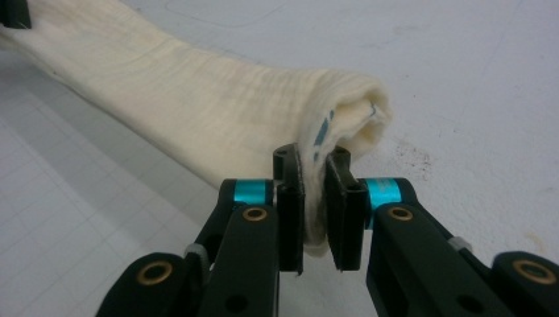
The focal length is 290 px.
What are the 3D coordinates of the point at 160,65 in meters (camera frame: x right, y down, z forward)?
(-0.084, -0.065, 0.201)

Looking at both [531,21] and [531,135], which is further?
[531,21]

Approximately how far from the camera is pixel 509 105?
182mm

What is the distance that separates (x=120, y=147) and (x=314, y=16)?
220mm

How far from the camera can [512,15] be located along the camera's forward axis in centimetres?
25.4

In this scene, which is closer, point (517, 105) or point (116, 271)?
point (116, 271)

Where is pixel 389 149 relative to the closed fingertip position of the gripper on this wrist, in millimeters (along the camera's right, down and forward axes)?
(56, -11, 55)

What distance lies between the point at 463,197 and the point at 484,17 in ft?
0.675

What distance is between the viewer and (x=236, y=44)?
10.51 inches

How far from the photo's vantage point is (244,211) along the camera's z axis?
67 mm

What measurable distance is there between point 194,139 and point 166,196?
36mm

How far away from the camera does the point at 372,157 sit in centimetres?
16.5

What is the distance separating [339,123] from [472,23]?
236 millimetres

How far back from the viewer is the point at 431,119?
0.180 metres

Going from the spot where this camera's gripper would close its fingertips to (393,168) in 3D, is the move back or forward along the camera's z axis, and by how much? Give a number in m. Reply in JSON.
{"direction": "forward", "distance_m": 0.046}

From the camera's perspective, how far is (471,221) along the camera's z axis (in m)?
0.134

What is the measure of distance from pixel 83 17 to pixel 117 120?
3.66 inches

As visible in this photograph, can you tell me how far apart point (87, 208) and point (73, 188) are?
2.2cm

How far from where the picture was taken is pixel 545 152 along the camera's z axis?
0.510 ft

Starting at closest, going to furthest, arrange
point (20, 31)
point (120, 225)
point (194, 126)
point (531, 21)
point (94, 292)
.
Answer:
point (94, 292)
point (120, 225)
point (194, 126)
point (20, 31)
point (531, 21)

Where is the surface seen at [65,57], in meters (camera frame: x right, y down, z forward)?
(-0.156, -0.073, 0.207)

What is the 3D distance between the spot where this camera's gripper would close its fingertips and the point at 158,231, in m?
0.084

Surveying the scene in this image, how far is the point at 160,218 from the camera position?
0.151 metres

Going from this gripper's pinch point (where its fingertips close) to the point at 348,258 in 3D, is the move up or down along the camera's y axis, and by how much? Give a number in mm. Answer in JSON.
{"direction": "down", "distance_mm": 21}

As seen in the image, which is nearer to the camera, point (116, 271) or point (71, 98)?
point (116, 271)

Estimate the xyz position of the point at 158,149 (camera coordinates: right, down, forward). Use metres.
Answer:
(-0.077, -0.005, 0.184)

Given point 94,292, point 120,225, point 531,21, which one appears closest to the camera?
point 94,292
